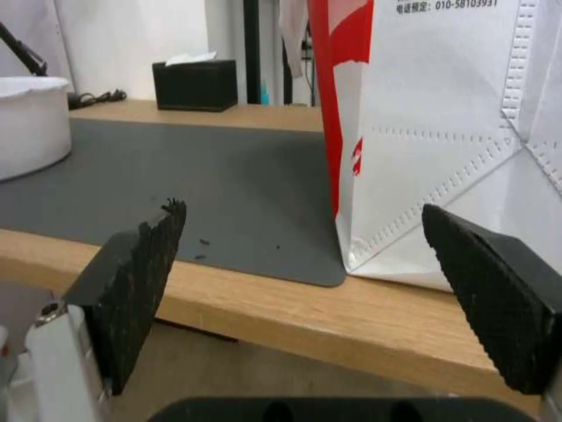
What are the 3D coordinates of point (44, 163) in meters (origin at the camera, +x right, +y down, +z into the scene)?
(-0.382, -0.054, 0.452)

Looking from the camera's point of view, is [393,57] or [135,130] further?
[135,130]

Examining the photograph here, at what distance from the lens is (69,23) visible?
94.8 centimetres

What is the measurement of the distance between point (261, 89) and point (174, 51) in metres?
0.344

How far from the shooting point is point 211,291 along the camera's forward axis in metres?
0.265

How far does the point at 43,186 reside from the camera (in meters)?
0.417

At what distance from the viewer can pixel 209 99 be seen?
77.5 centimetres

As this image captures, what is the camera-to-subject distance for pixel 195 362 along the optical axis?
122.6 centimetres

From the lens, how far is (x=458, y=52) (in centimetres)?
19.9

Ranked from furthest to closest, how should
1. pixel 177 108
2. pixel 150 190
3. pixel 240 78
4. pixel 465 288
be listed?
pixel 240 78, pixel 177 108, pixel 150 190, pixel 465 288

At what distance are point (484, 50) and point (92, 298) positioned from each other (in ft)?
0.798

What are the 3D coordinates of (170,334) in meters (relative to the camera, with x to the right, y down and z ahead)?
(-0.521, 0.439, 1.316)

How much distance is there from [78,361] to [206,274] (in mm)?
220

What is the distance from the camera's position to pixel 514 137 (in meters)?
0.199

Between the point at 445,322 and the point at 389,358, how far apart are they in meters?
0.055

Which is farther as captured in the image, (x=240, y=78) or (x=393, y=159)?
(x=240, y=78)

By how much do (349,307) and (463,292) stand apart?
0.156m

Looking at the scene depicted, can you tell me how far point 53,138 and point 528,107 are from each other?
23.72 inches

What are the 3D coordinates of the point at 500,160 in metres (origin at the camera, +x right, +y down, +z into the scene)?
(0.159, -0.027, 0.206)

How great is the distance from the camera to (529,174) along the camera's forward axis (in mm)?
202

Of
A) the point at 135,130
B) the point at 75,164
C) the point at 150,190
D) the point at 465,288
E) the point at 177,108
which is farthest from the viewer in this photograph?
the point at 177,108

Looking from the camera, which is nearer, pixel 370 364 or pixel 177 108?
pixel 370 364

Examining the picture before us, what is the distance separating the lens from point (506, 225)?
216 mm
